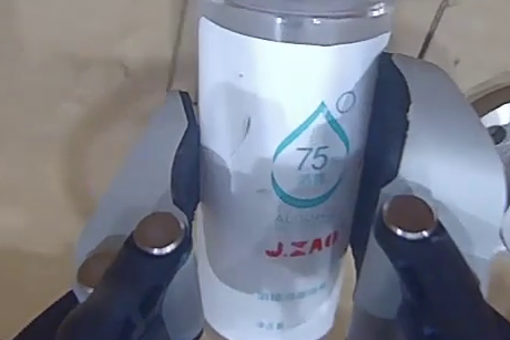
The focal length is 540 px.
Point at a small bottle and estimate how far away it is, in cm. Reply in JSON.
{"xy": [295, 28], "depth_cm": 9.2}
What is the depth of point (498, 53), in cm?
13.3
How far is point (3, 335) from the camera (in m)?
0.18
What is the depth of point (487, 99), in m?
0.14
